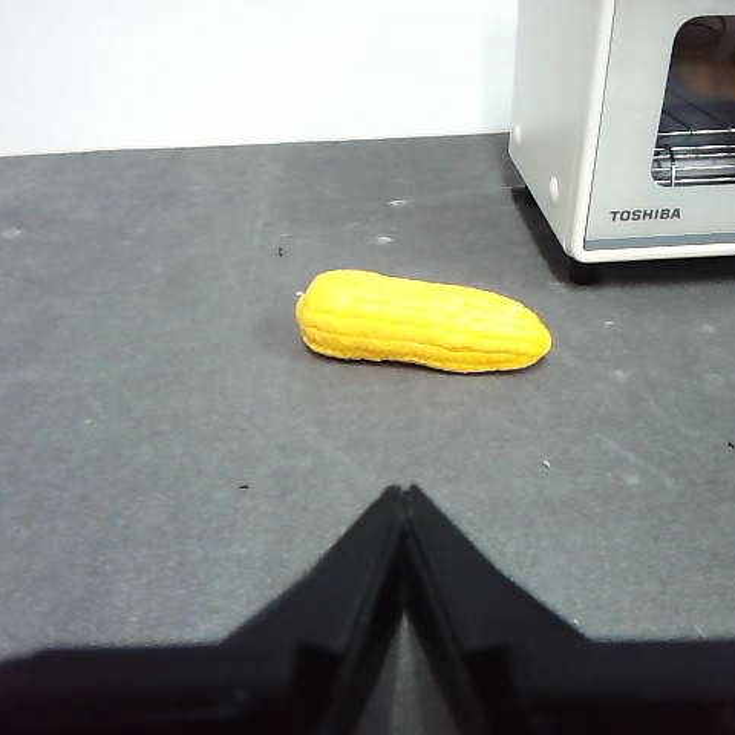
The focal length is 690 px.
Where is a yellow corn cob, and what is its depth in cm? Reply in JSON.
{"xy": [354, 314], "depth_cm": 35.5}
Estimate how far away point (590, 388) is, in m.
0.35
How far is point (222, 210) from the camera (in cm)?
56.9
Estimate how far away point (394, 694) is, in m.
0.22
